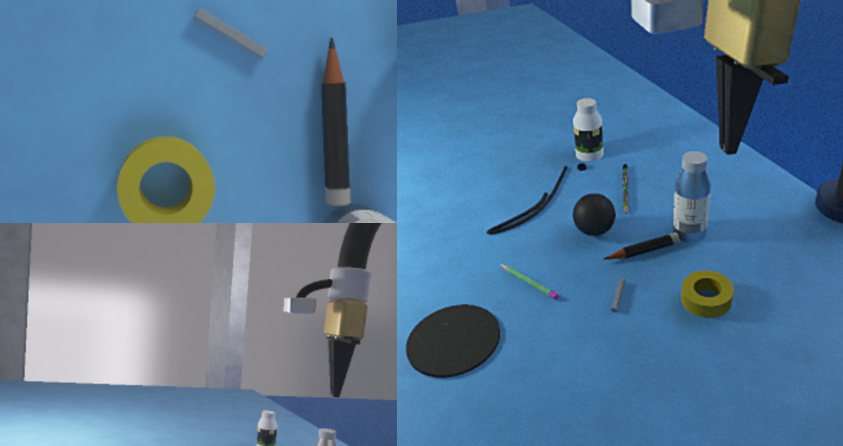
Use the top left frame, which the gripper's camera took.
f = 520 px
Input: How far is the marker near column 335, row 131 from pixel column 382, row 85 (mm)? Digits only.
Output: 47
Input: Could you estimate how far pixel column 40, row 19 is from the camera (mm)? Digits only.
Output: 312
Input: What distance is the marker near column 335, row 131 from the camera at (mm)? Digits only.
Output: 322
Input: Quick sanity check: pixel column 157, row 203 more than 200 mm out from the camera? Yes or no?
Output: yes
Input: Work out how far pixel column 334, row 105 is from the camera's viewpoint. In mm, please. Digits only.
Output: 321
